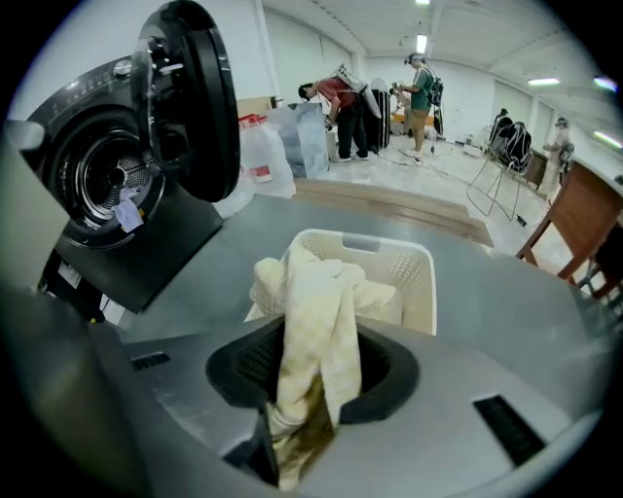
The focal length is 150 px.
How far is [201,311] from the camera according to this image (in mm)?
387

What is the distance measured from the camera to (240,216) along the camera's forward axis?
0.71 metres

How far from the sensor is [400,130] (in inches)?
145.35

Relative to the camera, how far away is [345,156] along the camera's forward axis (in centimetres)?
196.6

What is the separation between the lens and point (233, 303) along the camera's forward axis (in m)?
0.40

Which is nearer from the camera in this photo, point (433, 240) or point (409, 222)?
point (433, 240)

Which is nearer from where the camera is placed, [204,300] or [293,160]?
[204,300]

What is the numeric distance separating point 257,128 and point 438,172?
7.203 feet

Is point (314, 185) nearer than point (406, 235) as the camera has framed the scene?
No

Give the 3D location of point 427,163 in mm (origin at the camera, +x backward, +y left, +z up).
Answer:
(-1743, -1763, 1237)

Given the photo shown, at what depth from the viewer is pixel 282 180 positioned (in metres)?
0.86

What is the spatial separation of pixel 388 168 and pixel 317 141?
985 millimetres

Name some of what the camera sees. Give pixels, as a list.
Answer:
- dark washing machine [106,179]

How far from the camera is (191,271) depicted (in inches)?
19.83

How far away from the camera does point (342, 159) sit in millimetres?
2048

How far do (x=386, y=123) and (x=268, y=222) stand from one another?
10.580 feet

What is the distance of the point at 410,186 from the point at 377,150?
156.7 cm

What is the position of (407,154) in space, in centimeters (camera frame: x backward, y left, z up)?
(-205.6, -164.4, 157.2)
